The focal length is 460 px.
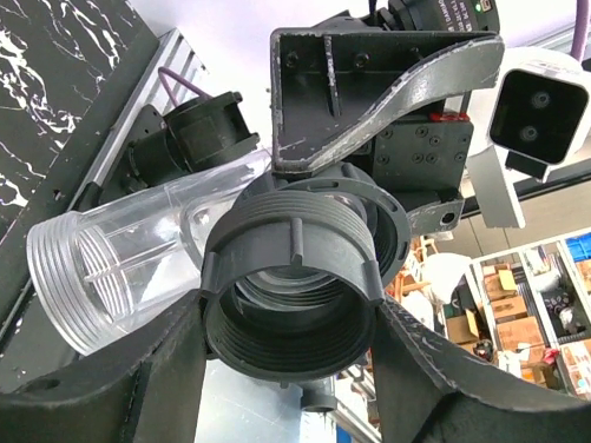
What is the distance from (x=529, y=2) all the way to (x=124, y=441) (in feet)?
2.68

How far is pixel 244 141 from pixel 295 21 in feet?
1.14

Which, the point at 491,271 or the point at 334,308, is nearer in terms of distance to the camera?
the point at 334,308

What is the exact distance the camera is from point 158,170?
20.44 inches

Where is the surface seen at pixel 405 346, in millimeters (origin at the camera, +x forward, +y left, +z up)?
(97, -23, -27)

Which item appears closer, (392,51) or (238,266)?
(238,266)

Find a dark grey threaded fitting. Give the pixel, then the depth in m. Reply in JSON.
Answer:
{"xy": [297, 259], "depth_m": 0.117}

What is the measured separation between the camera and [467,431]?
0.06 m

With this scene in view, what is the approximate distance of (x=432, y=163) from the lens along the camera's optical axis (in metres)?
0.24

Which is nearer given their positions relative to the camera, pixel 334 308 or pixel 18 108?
pixel 334 308

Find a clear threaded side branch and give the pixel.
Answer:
(132, 266)

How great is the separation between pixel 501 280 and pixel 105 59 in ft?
13.61

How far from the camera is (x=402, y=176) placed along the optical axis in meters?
0.25

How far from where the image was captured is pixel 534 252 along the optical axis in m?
4.11

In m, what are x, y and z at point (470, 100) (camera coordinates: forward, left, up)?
(0.238, -0.090, 0.062)

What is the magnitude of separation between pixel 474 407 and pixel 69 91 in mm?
538

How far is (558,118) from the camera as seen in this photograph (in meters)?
0.23

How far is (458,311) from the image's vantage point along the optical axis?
13.584 ft

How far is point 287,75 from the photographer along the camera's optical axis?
198 mm
